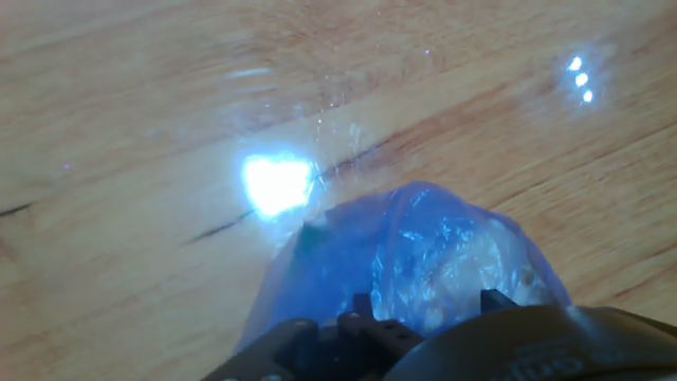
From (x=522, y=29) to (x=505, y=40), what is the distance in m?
0.01

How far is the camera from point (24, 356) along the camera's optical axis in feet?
1.02

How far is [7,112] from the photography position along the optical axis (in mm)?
313

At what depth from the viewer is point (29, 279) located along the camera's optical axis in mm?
311

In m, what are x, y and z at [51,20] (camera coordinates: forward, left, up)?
(0.317, 0.194, 0.114)

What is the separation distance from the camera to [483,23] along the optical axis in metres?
0.34

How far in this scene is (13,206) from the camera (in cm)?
31.3

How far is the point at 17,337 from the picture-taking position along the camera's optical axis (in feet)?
1.02

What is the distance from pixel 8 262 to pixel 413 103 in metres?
0.29

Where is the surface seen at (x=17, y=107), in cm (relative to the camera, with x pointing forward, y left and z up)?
(31.3, 21.4, 5.6)

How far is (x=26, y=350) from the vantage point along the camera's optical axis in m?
0.31

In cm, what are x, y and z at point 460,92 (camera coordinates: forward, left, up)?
(33.5, -8.1, 7.0)

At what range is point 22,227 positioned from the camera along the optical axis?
31.3cm

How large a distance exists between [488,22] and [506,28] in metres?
0.01

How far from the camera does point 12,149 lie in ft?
1.02
